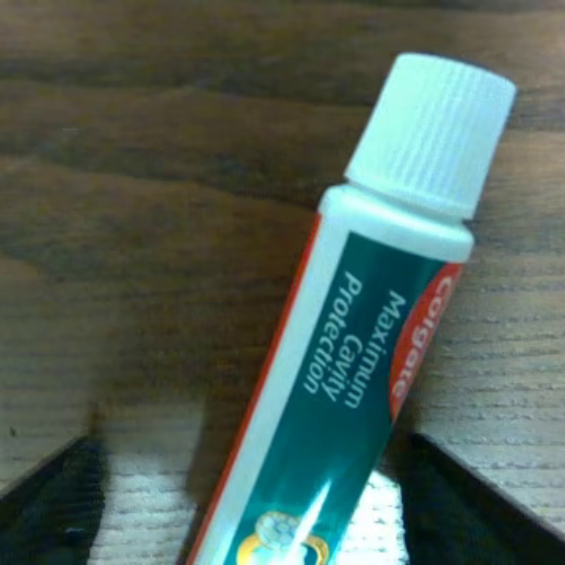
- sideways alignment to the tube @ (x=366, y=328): Right 0.02 metres
